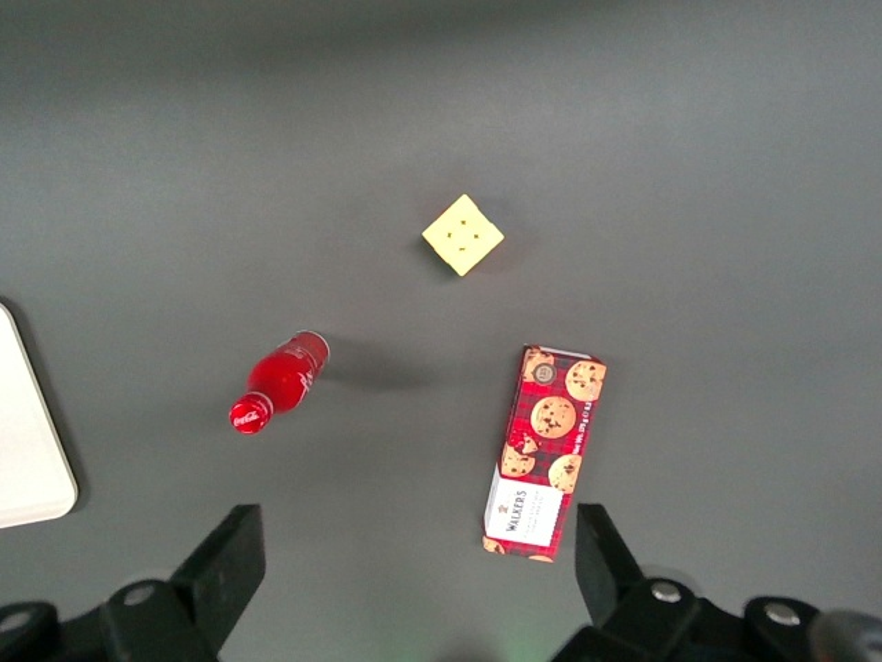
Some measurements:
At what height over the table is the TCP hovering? approx. 42.8 cm
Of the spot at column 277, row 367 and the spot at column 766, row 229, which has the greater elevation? the spot at column 277, row 367
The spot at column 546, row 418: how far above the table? approx. 4.0 cm
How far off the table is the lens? approx. 56.7 cm
